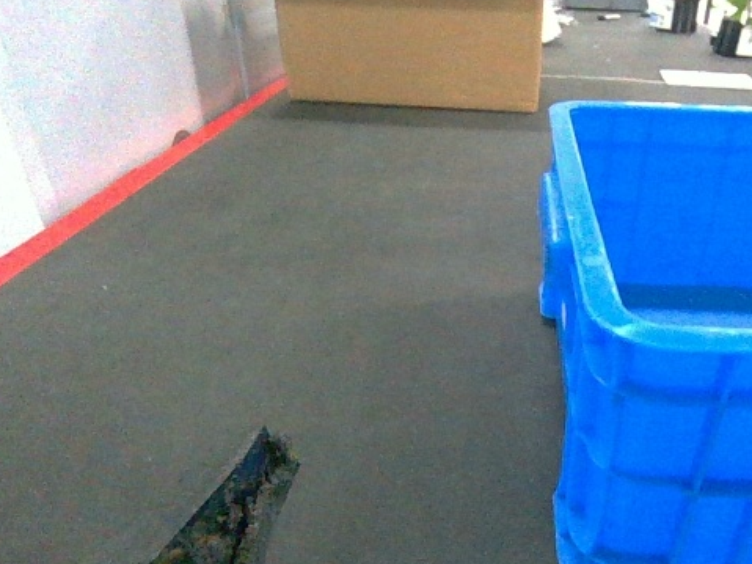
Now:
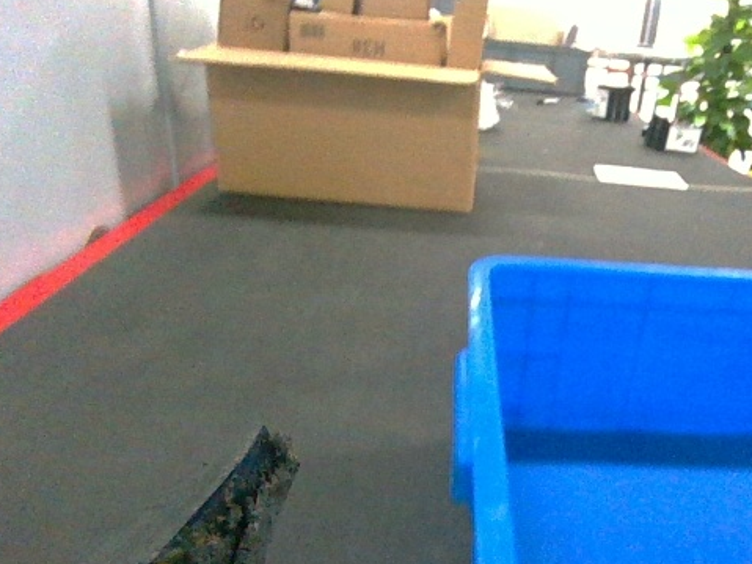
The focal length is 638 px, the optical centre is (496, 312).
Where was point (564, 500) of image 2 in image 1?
hidden
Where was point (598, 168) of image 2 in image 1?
[665, 73]
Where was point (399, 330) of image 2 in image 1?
[473, 208]
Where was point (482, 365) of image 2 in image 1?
[570, 168]
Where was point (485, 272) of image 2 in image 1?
[566, 113]
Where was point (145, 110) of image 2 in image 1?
[217, 16]
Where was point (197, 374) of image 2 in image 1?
[285, 243]
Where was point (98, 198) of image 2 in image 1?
[179, 102]
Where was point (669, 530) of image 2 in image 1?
hidden
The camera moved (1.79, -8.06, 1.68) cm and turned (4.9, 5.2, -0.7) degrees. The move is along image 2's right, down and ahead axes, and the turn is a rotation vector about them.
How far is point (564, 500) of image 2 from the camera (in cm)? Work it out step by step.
Match in image 1: hidden, so can't triangulate
Depth by eye ≈ 49.8 cm
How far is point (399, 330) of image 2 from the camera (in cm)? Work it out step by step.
Match in image 1: (473, 208)
Lens distortion: small
Corrected for the turn = (473, 208) rotated by (-4.9, -5.2, 0.7) degrees = (416, 262)
Shift in y = 262 − 330 = -68 px
Pixels from centre = 262 − 312 = -50 px
Depth = (focal length × move down − pixels from centre × move ahead) / shift = (638 × (-8.06) − (-50) × 1.68) / (-68) = (-5142.28 − (-84)) / (-68) = -5058.28 / (-68) = 74.4 cm
